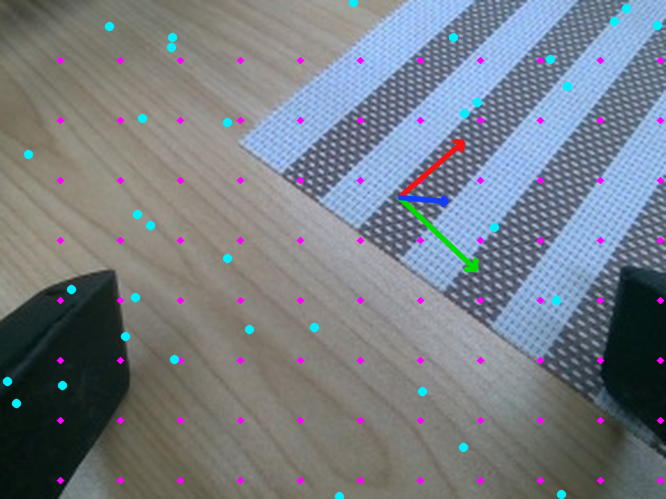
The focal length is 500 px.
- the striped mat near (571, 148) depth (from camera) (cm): 12.3
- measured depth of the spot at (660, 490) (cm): 8.8
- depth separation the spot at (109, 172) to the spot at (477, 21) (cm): 2.8
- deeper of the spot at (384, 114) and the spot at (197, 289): spot at (384, 114)
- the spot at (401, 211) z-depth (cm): 11.3
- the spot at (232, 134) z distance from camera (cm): 12.2
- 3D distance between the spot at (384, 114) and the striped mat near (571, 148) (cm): 4.6
